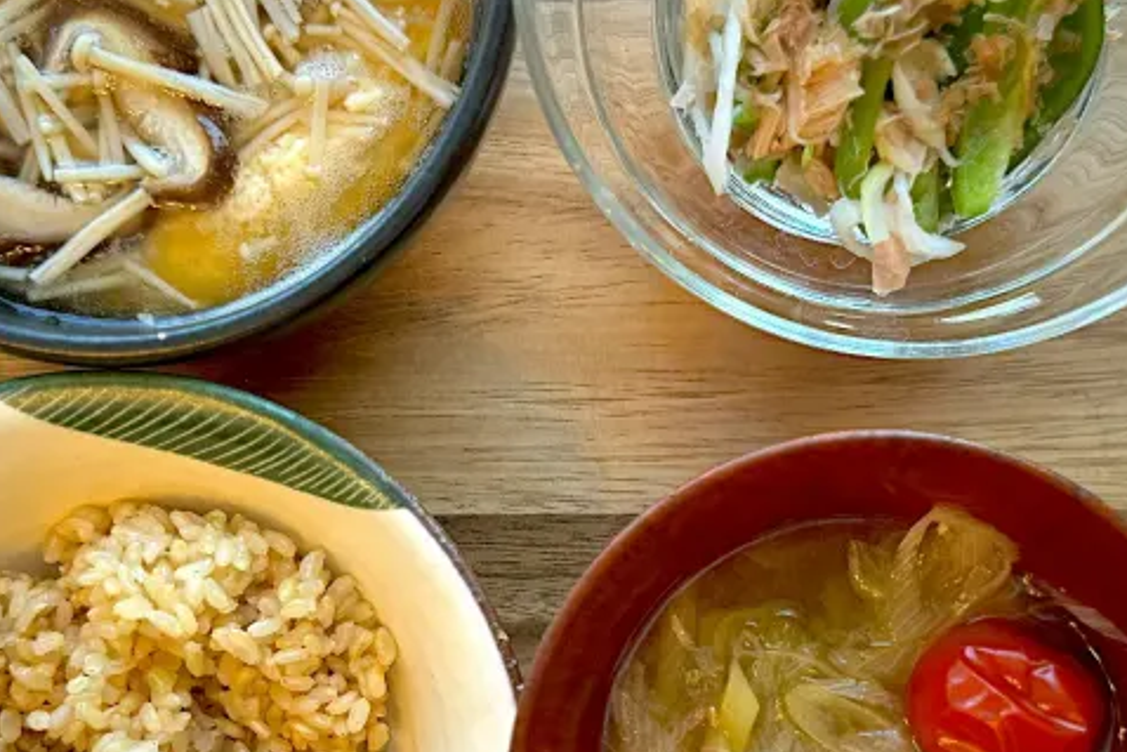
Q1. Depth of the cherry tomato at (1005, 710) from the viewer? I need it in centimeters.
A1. around 36.8 cm

